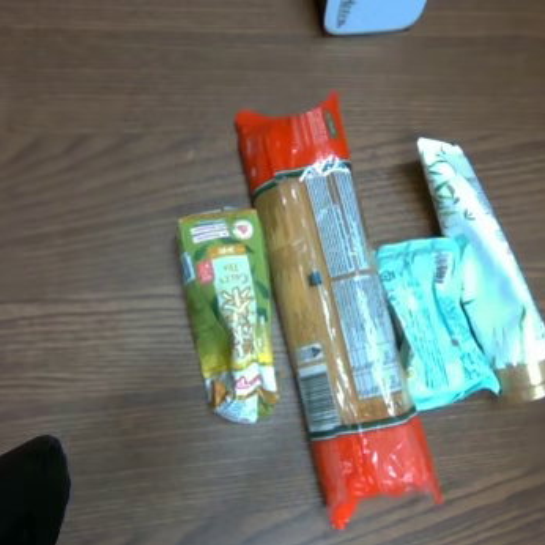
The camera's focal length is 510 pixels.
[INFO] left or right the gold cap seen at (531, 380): Right
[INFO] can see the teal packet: Yes
